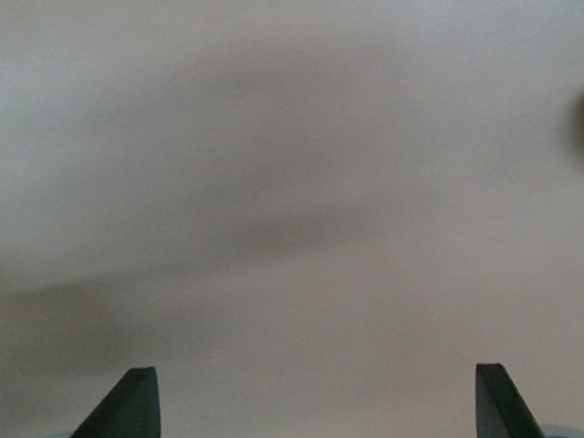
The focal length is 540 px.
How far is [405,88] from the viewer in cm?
34.3

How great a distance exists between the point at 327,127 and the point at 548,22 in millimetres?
157

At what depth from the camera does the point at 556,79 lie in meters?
0.33

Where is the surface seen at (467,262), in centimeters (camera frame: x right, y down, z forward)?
(12.6, 3.1, 37.8)

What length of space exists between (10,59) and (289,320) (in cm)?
26.4

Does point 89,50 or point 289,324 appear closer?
point 89,50

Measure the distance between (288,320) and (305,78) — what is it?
18.0 centimetres

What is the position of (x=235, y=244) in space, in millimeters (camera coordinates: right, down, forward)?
(-39, 17, 397)

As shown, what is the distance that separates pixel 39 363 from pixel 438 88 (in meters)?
0.37

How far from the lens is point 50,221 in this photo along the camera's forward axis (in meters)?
0.41

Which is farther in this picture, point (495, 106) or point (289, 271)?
point (289, 271)

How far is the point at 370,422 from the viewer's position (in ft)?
1.43

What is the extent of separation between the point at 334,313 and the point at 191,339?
0.11 m

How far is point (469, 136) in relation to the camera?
34.8 cm

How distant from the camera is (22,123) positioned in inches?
15.22

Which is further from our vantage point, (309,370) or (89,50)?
(309,370)

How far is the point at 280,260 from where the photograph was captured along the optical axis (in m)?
0.40

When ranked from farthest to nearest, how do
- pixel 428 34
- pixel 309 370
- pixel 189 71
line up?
pixel 309 370 → pixel 189 71 → pixel 428 34

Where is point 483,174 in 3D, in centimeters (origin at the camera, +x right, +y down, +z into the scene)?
(13.1, -3.0, 35.5)

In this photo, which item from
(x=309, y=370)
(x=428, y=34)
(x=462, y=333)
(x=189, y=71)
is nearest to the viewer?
(x=428, y=34)

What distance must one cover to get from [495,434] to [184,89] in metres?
0.30

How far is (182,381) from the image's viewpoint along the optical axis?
0.44 metres

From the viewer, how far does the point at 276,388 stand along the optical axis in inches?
17.12
